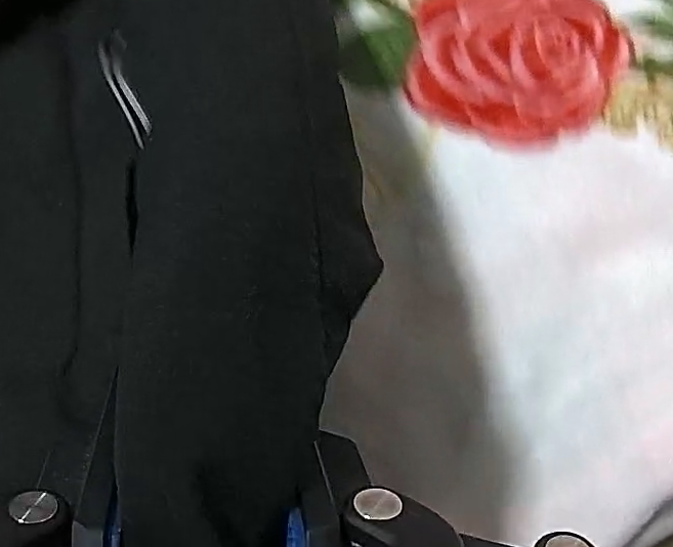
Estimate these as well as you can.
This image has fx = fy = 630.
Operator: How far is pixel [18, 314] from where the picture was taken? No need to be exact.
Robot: around 227 millimetres
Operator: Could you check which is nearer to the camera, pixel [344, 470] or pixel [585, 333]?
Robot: pixel [344, 470]
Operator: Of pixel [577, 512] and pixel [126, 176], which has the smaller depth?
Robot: pixel [577, 512]
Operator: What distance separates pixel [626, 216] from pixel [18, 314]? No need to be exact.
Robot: around 227 millimetres
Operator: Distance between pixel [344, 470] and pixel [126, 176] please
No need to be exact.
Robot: around 182 millimetres
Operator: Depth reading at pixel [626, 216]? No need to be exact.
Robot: around 194 millimetres
